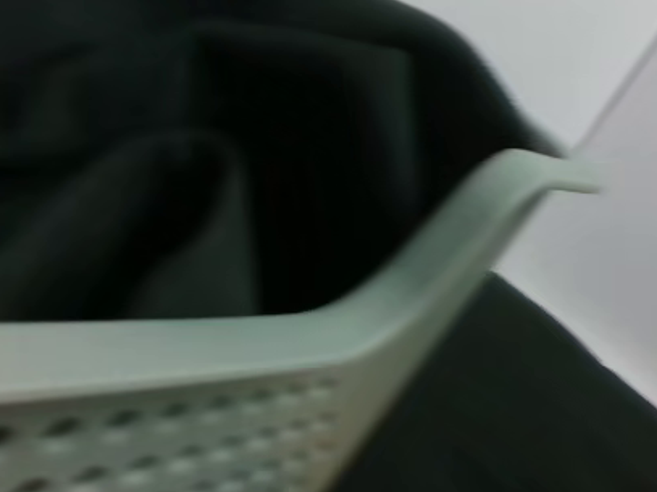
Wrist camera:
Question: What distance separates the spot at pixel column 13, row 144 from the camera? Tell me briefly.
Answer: Looks like 6.9 inches.

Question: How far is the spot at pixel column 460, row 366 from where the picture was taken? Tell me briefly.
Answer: Estimated at 28.0 inches.

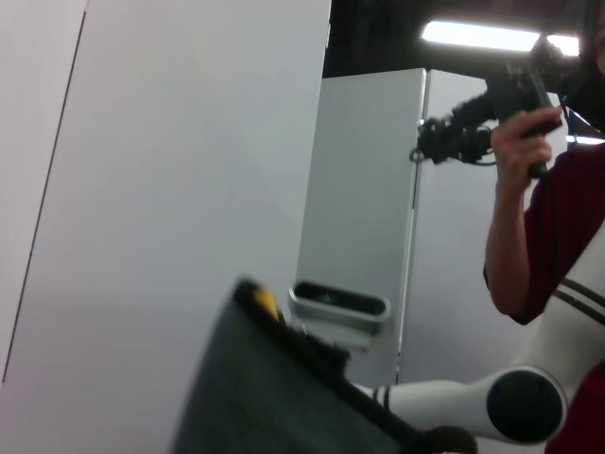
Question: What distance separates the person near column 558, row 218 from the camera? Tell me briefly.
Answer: Looks like 35.9 inches.

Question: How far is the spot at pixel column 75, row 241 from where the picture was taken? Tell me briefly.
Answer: Estimated at 33.7 inches.

